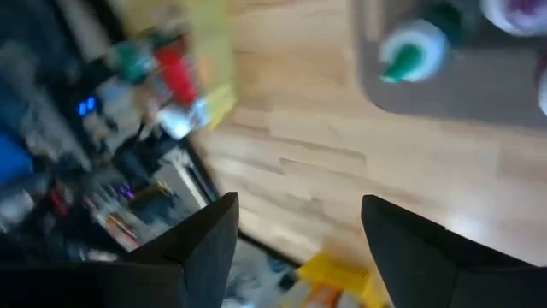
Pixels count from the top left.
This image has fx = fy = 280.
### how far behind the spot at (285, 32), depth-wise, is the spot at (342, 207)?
I'd say 14.0 cm.

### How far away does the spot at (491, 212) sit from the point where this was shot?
I'd say 28.2 cm.

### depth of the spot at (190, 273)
Roughly 6.3 cm.

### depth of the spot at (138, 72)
I'd estimate 34.0 cm.

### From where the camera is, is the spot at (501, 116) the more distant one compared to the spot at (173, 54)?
No

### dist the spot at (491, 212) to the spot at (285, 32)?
Around 28.8 cm, point to point.

